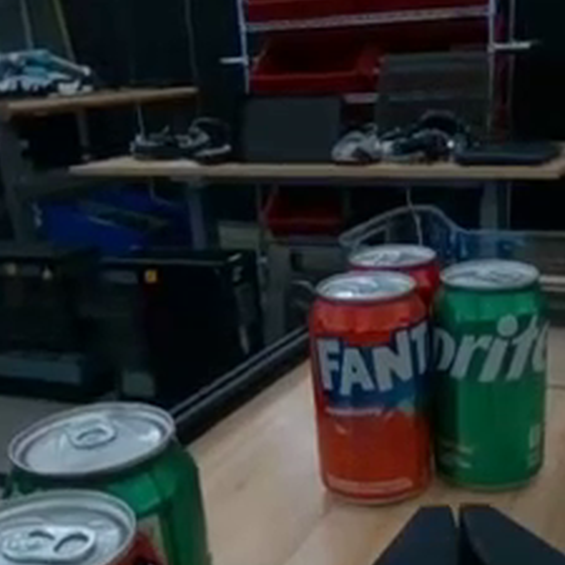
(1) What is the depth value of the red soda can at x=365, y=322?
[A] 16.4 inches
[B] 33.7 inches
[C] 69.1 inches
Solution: A
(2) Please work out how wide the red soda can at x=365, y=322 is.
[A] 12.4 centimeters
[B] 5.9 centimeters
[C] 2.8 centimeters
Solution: B
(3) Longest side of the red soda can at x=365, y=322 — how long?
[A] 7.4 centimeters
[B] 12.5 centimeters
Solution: B
